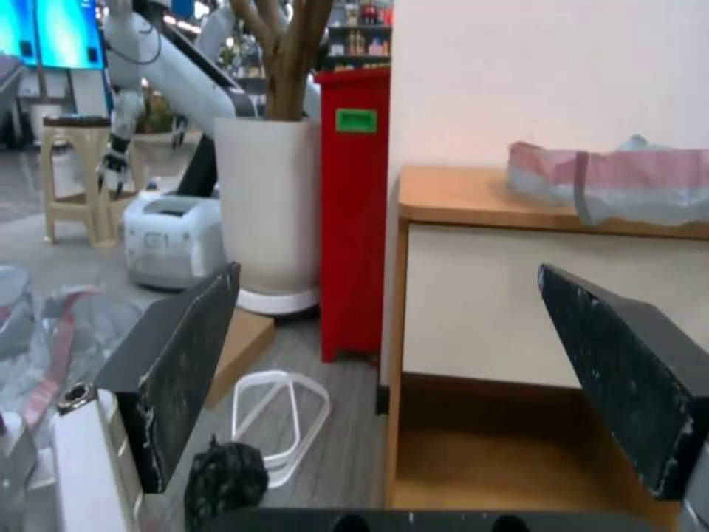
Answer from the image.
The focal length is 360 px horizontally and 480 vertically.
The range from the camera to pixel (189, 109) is 131.3 cm.
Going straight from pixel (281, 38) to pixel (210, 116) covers 39.8 cm.
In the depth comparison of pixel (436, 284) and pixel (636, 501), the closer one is pixel (436, 284).
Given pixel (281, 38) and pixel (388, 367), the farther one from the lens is pixel (281, 38).
